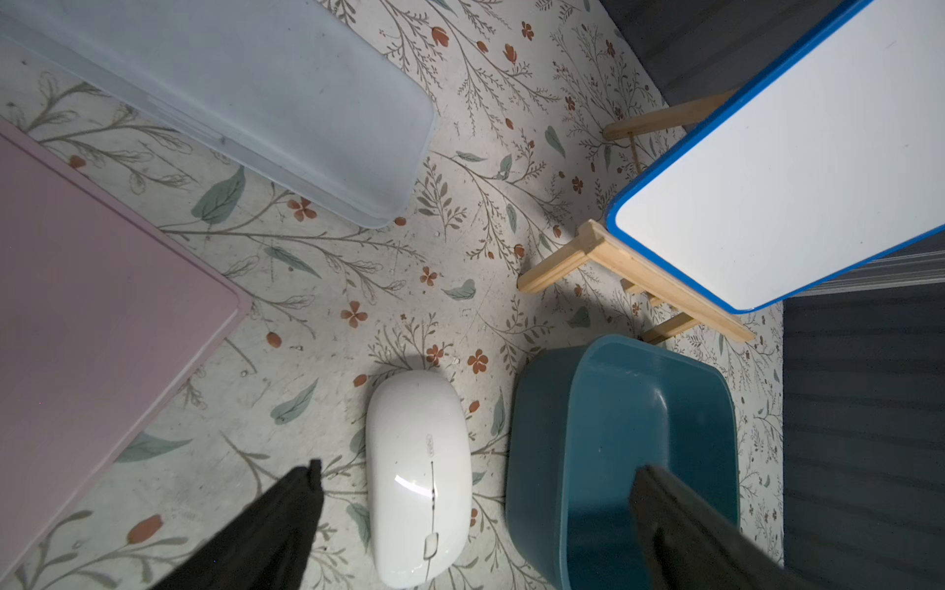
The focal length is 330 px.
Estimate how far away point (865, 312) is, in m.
0.63
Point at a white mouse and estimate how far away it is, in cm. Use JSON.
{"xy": [418, 439], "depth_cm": 17.8}
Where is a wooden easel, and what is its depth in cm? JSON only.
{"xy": [595, 247], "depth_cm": 19.6}
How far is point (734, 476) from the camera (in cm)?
30.8
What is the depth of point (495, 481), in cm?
23.7
